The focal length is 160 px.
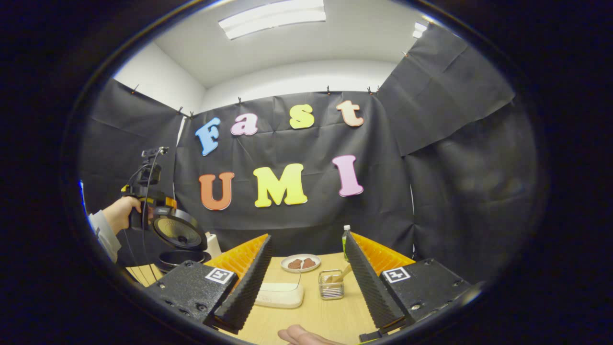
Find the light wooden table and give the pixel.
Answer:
(311,316)

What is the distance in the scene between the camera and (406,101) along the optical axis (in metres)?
0.82

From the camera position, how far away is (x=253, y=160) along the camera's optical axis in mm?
1045

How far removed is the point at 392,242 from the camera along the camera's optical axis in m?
0.85

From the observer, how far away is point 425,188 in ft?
2.52

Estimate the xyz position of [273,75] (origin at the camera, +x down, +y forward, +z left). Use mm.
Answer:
(-1458, 1521, 451)

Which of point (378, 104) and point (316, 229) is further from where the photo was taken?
point (378, 104)

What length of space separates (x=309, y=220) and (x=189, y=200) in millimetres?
946

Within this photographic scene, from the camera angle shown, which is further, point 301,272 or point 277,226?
point 277,226

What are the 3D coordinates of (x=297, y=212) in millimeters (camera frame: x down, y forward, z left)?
(266, 965, 70)

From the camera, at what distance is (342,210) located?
0.95m

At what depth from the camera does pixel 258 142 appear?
106.5 centimetres

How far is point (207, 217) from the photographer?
36.01 inches

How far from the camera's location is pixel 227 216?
3.056 ft

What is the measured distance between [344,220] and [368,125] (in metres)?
0.82

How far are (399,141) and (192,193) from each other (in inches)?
65.35

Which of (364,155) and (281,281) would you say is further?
(364,155)

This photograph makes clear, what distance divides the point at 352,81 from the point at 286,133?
1.17m
